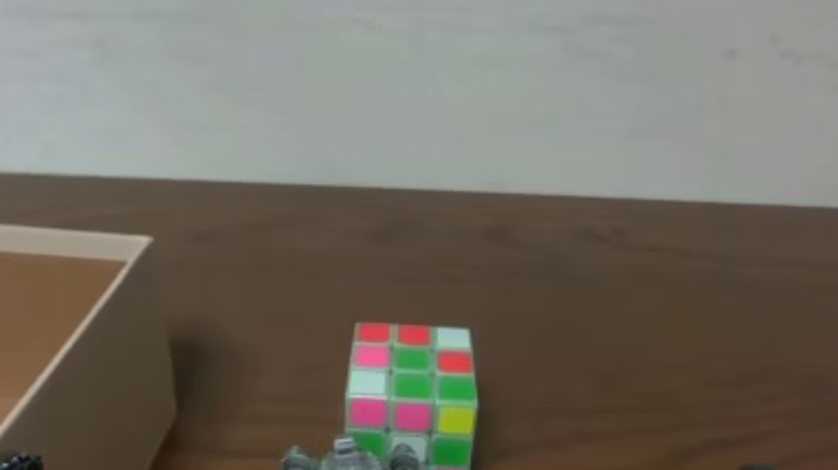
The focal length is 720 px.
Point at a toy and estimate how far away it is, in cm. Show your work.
Location: (410, 394)
Opposite edges: (347, 404), (476, 413)
Span in the image = √((476 − 347)² + (413 − 404)²) = 129 px
Real span ≈ 5.4 cm
Distance = focal length × real span / span in the image = 720 × 5.4 / 129 = 30.1 cm
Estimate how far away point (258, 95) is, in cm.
57.5
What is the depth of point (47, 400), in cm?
22.8
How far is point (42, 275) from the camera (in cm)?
32.6
